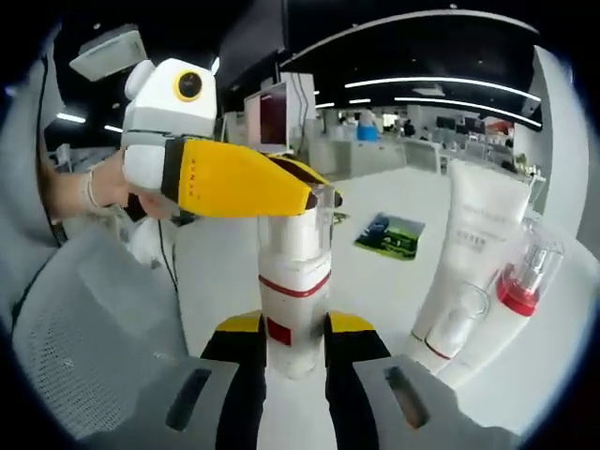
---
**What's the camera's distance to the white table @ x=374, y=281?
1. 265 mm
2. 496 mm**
1. 265 mm

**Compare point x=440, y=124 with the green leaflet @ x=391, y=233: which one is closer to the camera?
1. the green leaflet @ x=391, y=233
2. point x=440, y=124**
1. the green leaflet @ x=391, y=233

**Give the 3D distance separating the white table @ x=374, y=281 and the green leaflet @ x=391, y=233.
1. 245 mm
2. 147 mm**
2. 147 mm

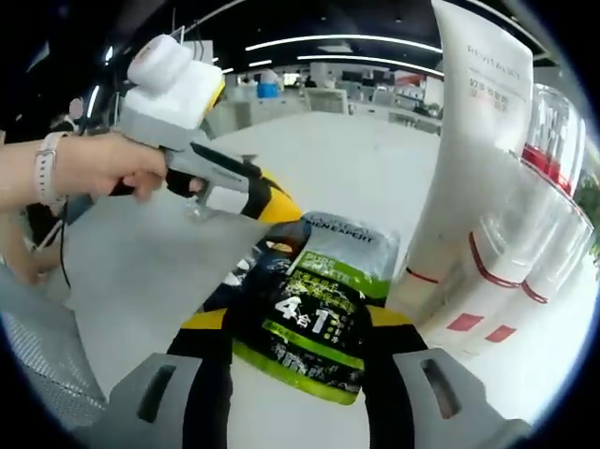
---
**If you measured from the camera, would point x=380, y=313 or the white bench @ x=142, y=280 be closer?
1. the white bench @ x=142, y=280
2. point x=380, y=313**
2. point x=380, y=313

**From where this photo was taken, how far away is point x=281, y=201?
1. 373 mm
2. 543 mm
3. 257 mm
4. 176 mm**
4. 176 mm

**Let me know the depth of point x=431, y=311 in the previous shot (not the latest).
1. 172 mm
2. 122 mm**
2. 122 mm

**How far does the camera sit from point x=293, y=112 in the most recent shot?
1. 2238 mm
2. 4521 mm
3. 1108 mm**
1. 2238 mm

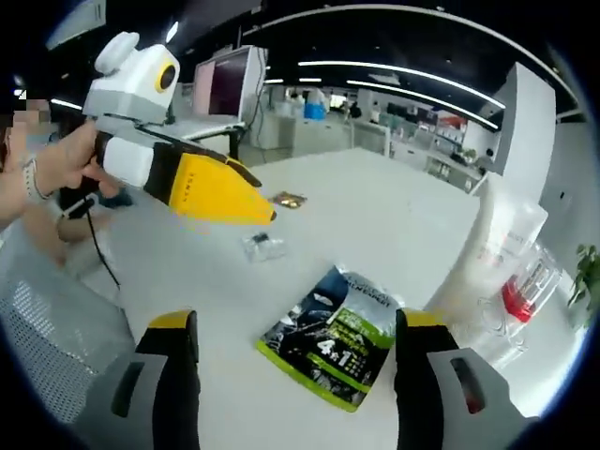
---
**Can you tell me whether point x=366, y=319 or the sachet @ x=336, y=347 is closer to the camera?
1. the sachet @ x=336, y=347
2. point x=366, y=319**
1. the sachet @ x=336, y=347

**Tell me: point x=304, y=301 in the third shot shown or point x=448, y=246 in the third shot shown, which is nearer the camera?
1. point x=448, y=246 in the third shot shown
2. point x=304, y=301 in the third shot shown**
2. point x=304, y=301 in the third shot shown

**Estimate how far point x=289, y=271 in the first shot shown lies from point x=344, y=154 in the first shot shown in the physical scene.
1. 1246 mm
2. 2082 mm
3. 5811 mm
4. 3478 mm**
4. 3478 mm

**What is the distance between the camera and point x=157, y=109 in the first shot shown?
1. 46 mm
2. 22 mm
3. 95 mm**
3. 95 mm

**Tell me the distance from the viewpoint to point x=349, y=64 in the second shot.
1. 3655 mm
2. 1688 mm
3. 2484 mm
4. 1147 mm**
1. 3655 mm

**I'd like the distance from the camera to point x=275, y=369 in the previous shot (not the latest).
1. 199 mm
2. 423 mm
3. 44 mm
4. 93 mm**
4. 93 mm

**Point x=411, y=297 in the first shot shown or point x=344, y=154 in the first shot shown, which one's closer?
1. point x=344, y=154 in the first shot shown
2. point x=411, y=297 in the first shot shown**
2. point x=411, y=297 in the first shot shown

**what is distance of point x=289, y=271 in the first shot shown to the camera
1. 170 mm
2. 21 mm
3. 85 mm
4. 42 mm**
3. 85 mm

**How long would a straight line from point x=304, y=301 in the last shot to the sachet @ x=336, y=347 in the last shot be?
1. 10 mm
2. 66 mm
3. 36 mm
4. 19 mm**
2. 66 mm

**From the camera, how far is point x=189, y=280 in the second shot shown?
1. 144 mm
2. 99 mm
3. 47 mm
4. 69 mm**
1. 144 mm

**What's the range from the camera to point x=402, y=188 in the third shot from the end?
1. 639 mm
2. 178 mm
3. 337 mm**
1. 639 mm

